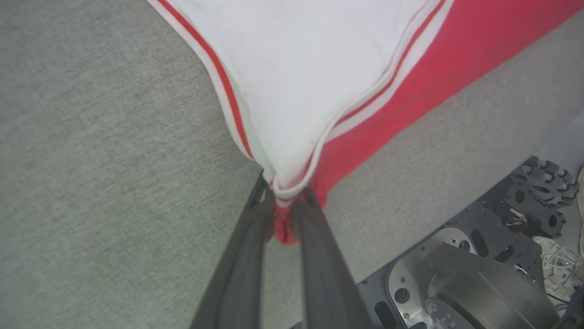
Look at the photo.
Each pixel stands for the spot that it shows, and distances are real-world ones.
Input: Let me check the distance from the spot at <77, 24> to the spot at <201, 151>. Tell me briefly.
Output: Best guess: 95 mm.
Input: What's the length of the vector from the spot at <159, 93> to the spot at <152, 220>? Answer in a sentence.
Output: They're about 70 mm apart.
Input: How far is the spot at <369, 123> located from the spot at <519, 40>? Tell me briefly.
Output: Roughly 142 mm in a straight line.
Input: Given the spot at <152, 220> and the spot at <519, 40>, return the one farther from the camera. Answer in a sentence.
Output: The spot at <519, 40> is more distant.
